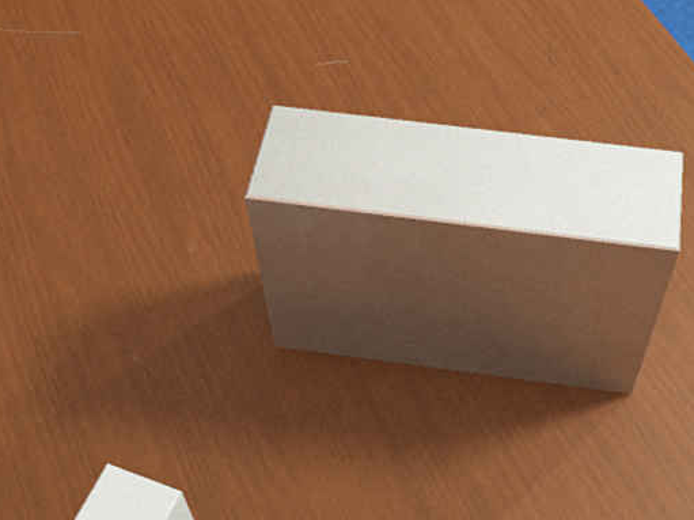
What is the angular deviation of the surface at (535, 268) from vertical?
0 deg.
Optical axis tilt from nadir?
36 deg.
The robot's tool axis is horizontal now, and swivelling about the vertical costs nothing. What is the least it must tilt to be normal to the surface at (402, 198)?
90 deg.
